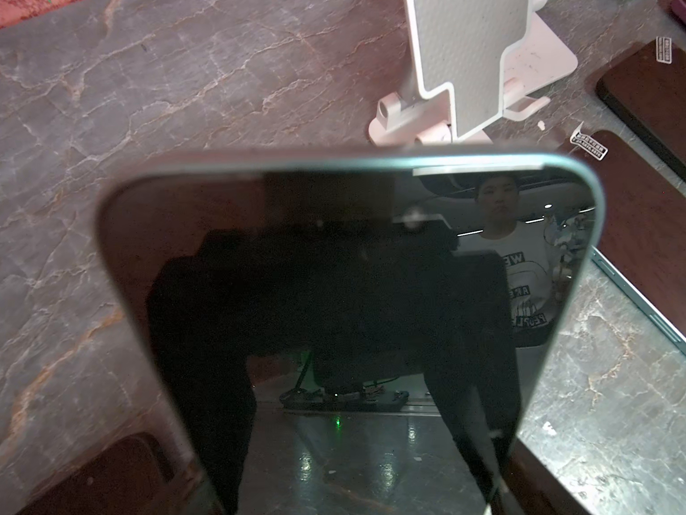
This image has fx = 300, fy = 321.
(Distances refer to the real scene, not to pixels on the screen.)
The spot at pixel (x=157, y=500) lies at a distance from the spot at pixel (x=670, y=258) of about 0.26 metres.
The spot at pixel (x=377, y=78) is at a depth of 0.22 metres.
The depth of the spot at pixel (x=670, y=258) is 0.17 metres.
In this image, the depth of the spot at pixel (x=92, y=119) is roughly 0.22 metres.
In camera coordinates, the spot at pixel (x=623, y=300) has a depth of 0.17 metres.
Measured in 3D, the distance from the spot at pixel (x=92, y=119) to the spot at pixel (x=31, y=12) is 0.15 metres.
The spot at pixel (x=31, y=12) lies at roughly 0.27 metres from the camera.
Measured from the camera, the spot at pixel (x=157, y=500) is 0.07 metres away.
